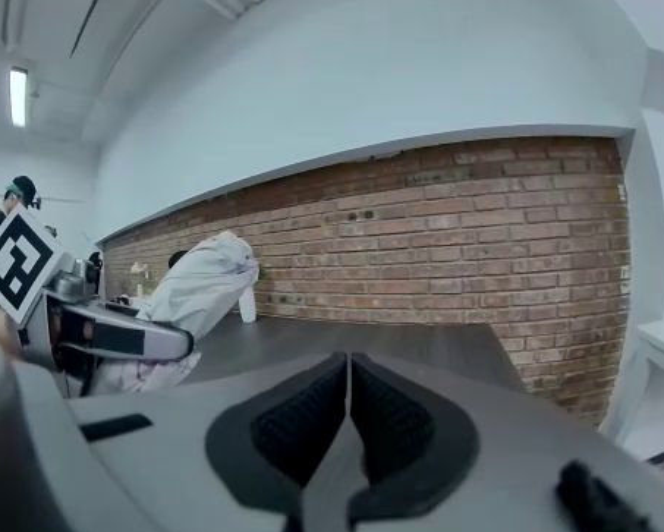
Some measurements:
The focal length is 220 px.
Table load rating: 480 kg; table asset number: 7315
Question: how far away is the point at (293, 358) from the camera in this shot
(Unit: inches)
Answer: 26.2

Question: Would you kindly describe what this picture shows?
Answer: A gripper's dark jaws point towards a dark tabletop by a brick wall, with a person in light-coloured clothing and another gripper device on the left.

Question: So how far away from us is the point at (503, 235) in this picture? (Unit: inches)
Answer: 26.0

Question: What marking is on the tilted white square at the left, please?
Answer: A black-and-white fiducial marker pattern

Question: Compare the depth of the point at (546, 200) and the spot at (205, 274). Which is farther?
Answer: point at (546, 200)

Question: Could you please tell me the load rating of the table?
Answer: 480 kg

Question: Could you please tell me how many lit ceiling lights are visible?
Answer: There is one lit ceiling light.

